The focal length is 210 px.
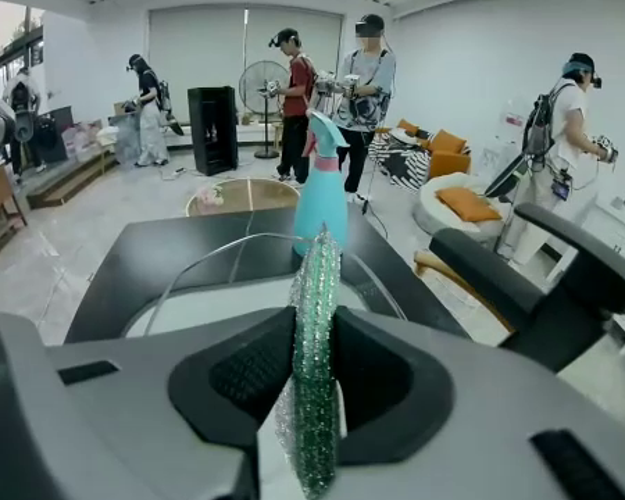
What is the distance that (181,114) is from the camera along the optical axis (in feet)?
9.551

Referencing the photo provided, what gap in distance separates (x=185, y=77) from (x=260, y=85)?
1579 mm

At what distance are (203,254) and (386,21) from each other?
4.763 metres

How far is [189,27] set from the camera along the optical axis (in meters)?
1.914

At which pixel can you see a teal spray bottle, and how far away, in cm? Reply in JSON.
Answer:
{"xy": [322, 202], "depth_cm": 26.1}

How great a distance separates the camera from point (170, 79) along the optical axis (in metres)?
2.435

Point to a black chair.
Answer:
[561, 286]

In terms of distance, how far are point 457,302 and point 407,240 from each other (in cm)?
59.4

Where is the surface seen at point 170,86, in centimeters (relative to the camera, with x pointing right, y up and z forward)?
(-254.7, 267.1, 251.4)

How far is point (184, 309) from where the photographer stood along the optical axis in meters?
0.254

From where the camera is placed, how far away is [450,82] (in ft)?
6.347

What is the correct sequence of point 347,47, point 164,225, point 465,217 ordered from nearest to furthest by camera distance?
point 164,225 → point 465,217 → point 347,47

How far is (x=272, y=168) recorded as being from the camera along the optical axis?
2736 millimetres

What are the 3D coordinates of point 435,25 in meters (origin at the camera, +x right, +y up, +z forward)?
(1.859, 3.230, 1.684)

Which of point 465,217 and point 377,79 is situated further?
point 465,217

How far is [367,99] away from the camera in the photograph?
3.984 ft

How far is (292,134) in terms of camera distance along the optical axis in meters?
1.831

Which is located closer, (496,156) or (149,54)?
(496,156)

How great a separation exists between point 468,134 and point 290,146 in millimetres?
2273
